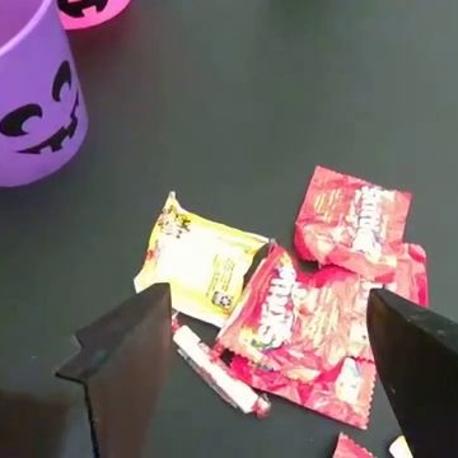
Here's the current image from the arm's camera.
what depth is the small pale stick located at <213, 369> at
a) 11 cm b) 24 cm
b) 24 cm

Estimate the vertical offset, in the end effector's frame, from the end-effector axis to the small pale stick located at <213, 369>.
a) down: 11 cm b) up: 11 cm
a) down: 11 cm

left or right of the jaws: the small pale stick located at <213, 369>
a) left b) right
a) left

